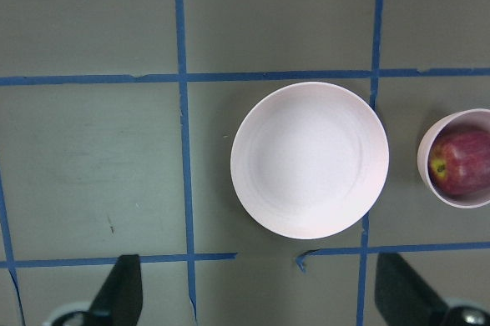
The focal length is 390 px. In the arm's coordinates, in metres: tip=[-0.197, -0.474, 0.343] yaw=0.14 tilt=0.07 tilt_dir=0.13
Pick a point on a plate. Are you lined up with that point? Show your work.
Plate: at (310, 161)
Spot straight below the gripper: (226, 144)
Error right in the image ≈ 0.108 m
Error up in the image ≈ -0.024 m
Image right, in the arm's axes = (cos(yaw), sin(yaw)) = (cos(0.14), sin(0.14)) = (0.990, 0.140)
Image up, in the arm's axes = (-sin(yaw), cos(yaw)) = (-0.140, 0.990)
Move = error right * image right + error up * image up = 0.108 * (0.990, 0.140) + (-0.024) * (-0.140, 0.990) = (0.110, -0.009) m
New position = tip + move = (-0.197, -0.474) + (0.110, -0.009) = (-0.087, -0.483) m
Length of the move = sqrt(0.110^2 + (-0.009)^2) = 0.110 m
Lined up (within 0.02 m)? 0.110 >= 0.02, so no
